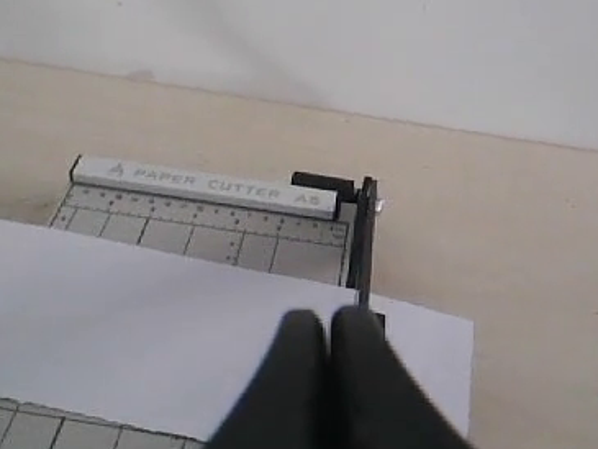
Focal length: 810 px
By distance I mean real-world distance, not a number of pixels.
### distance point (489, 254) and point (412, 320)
About 8.0cm

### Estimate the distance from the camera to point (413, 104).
About 60.8cm

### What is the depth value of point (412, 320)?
About 48.1cm

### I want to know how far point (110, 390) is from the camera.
About 40.2cm

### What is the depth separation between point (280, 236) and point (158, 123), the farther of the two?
About 12.9cm

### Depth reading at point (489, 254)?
About 52.5cm

